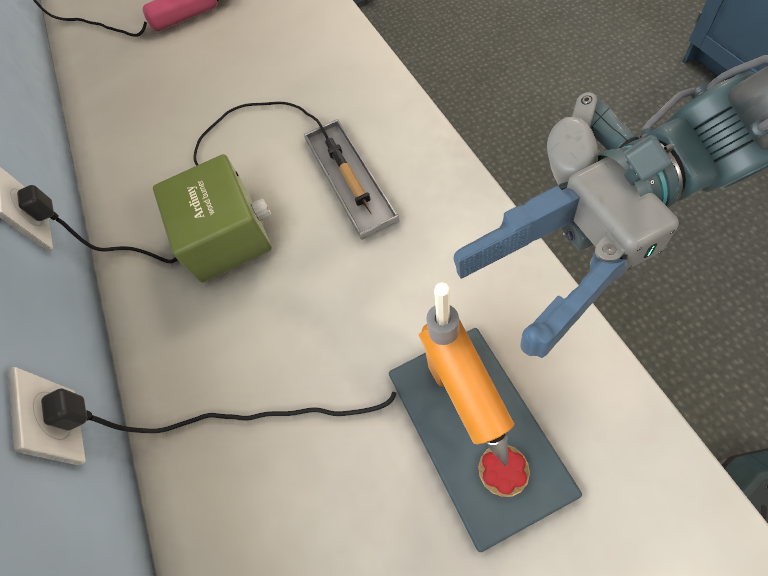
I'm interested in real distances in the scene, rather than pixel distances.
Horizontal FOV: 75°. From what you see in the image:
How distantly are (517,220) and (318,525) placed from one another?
37.7 centimetres

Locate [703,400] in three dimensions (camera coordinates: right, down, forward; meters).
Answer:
(0.857, 0.302, 1.337)

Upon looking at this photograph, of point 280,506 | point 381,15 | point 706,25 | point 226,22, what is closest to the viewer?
point 280,506

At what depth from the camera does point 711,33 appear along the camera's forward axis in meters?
1.721

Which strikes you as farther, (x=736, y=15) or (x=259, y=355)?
(x=736, y=15)

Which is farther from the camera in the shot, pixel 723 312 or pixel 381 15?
pixel 381 15

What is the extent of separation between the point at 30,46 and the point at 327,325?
819 mm

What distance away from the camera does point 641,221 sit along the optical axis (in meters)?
0.379

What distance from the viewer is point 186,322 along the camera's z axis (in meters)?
0.669

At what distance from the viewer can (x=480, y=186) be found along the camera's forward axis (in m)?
0.704

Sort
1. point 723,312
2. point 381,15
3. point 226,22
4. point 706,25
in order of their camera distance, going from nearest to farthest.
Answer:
point 226,22 → point 723,312 → point 706,25 → point 381,15

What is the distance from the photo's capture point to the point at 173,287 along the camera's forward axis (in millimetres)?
698

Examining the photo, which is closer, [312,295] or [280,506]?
[280,506]

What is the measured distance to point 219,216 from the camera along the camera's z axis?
2.083 feet

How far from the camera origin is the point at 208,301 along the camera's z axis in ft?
2.228

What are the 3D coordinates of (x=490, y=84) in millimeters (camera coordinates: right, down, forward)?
(425, -812, 1987)

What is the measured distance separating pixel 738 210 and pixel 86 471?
1.837 m

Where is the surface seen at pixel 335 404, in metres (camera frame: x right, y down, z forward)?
(-0.057, 0.138, 0.588)

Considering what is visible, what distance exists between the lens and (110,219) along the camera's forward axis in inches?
30.47

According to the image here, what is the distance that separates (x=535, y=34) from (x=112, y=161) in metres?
1.862

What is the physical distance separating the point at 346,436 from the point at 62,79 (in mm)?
900

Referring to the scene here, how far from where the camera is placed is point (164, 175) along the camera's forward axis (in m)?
0.802

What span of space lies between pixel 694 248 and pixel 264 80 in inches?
53.90
